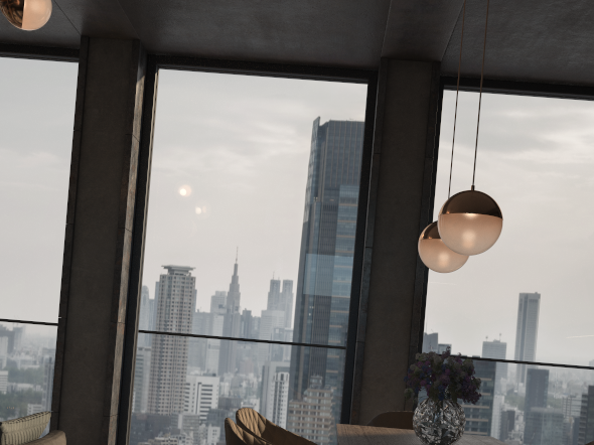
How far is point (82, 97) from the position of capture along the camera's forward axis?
5862 mm

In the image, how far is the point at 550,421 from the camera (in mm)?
5749

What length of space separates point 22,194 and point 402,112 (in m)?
2.58

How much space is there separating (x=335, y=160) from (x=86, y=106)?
165 cm

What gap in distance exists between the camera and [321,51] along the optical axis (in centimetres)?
584

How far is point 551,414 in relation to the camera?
18.9 ft

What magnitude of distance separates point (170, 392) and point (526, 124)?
296 centimetres

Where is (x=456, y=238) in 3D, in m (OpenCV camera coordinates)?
(0.58, 0.06, 3.25)

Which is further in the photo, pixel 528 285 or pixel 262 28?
pixel 528 285

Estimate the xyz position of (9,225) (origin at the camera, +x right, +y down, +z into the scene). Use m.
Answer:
(-1.93, 0.02, 6.06)

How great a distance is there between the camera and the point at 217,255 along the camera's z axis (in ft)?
19.6

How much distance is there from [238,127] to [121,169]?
84 cm

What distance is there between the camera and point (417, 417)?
3518 mm

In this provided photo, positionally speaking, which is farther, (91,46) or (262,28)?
(91,46)

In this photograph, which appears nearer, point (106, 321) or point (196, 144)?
point (106, 321)

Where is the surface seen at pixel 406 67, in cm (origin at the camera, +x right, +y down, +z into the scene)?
(69, -96, 585)

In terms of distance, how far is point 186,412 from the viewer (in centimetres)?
583

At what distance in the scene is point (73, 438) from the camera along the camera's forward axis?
5567 millimetres

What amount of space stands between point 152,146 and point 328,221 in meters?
1.28

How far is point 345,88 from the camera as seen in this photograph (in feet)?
20.1

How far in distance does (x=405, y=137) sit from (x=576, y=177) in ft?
3.94
